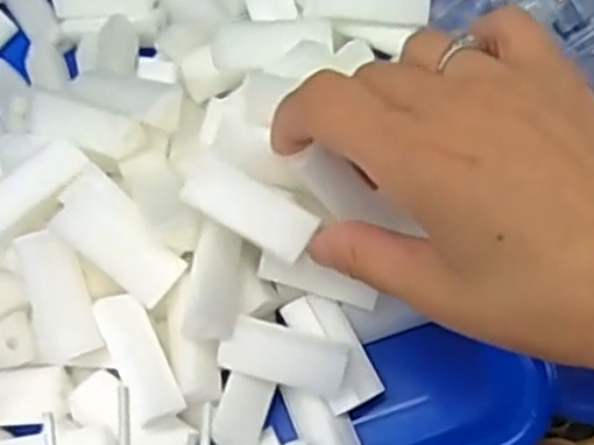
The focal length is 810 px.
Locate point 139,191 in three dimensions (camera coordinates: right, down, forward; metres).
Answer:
(-0.056, -0.011, 0.298)

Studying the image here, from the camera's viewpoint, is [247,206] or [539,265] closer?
[539,265]

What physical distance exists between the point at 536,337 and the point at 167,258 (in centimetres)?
13.8

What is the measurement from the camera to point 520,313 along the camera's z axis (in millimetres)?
218

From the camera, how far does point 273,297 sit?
310 mm

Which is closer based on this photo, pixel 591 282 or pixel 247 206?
pixel 591 282

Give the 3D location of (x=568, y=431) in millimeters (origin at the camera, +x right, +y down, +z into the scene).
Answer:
(102, 78, 293)

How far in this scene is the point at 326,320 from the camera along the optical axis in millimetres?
302

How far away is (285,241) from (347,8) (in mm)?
109

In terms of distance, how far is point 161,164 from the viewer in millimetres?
308

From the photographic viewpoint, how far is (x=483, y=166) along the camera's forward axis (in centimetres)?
21.8

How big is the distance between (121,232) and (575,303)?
160 mm

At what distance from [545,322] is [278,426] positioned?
127mm

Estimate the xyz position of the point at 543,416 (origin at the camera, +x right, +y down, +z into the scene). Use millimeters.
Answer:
(86, 68, 275)

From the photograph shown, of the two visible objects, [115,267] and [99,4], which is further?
[99,4]

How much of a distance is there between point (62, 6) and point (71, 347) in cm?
16.5

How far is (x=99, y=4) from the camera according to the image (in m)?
0.375

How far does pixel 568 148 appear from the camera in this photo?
224 mm

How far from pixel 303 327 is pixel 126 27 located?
15.7cm

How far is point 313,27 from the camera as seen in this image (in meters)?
0.322

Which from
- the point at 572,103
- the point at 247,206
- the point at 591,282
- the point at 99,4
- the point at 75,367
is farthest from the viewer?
the point at 99,4

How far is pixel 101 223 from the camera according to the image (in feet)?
0.959

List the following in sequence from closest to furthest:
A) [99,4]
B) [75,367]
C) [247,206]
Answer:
1. [247,206]
2. [75,367]
3. [99,4]
